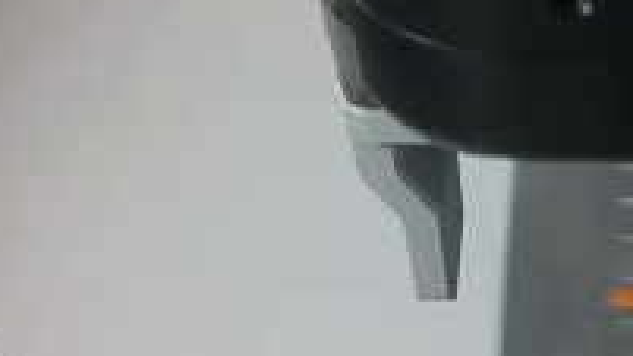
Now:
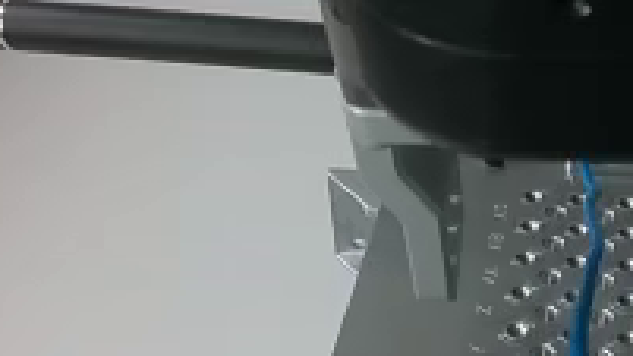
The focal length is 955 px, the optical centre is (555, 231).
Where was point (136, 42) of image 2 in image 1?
out of view
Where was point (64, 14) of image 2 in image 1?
out of view
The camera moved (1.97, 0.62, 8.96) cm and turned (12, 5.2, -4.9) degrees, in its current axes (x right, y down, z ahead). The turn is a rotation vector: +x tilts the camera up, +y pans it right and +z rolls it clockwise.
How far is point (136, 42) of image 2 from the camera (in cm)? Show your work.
In image 1: out of view, so can't triangulate
Depth by eye ≈ 55.7 cm
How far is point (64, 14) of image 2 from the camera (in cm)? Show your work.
In image 1: out of view, so can't triangulate
Depth by eye ≈ 55.8 cm
